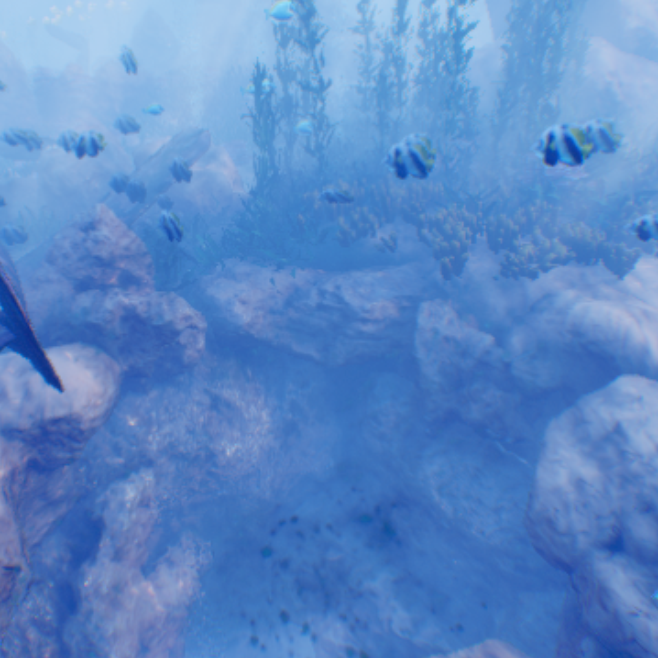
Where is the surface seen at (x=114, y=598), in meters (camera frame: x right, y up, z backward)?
(-3.50, -4.28, -9.51)

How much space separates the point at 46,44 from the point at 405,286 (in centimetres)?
6367

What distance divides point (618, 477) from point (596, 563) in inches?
47.5

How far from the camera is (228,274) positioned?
43.4 feet

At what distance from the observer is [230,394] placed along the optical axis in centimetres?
1231

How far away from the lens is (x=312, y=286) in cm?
1290

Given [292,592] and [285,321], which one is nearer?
[285,321]

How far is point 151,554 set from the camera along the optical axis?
1190 centimetres

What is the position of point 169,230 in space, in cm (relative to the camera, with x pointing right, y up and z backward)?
(-274, 170, -954)

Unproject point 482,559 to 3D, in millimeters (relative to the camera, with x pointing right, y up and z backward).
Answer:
(2809, -4339, -12422)

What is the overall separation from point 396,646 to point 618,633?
608 centimetres

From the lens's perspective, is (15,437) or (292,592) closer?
(15,437)

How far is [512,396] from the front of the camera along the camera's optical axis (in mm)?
11656

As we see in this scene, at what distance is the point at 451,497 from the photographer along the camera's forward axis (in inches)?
486

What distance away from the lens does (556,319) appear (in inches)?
448

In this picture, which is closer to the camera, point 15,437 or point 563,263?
point 15,437

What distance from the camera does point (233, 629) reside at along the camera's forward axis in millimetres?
14818

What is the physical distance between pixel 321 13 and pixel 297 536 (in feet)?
96.6

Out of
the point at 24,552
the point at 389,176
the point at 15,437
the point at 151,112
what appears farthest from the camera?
the point at 389,176

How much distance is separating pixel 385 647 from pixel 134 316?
8.50m

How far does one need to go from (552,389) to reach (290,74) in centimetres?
1089

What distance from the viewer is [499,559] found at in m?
11.9

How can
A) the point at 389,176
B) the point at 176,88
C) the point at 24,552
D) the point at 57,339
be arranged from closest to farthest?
the point at 24,552
the point at 57,339
the point at 389,176
the point at 176,88
